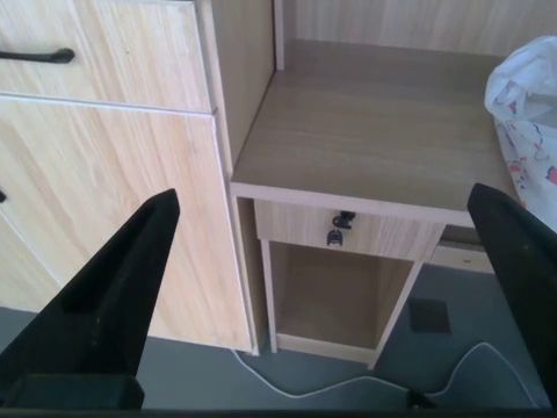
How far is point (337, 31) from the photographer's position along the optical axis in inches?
31.01

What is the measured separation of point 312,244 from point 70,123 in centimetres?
39.3

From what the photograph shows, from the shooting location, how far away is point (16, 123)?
1.751ft

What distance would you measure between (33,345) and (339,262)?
3.473ft

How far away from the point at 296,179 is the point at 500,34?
541 mm

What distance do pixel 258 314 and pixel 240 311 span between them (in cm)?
8.1

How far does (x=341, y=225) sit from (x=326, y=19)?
1.539 feet

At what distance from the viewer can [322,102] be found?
0.663 meters

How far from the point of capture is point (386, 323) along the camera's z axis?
81.2 cm

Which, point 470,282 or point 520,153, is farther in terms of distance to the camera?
point 470,282

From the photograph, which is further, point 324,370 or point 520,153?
point 324,370

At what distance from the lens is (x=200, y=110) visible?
1.504 ft

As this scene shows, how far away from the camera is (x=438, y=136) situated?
0.600 meters

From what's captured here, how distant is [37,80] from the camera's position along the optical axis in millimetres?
473

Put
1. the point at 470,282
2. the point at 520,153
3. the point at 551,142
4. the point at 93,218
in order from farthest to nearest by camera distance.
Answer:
the point at 470,282 > the point at 93,218 > the point at 520,153 > the point at 551,142

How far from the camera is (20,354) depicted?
72 mm

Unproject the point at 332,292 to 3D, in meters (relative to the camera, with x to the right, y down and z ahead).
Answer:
(0.152, 0.232, 1.043)

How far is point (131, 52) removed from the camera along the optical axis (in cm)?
42.1

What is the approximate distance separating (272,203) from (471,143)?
330 mm

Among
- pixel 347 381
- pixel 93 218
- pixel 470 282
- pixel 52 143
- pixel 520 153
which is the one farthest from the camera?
pixel 470 282

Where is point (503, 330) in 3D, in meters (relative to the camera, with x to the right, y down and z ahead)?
(0.658, 0.355, 1.076)

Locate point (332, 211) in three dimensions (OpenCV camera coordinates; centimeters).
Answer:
(7.9, 0.5, 54.7)

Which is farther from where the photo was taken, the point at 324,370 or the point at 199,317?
the point at 324,370
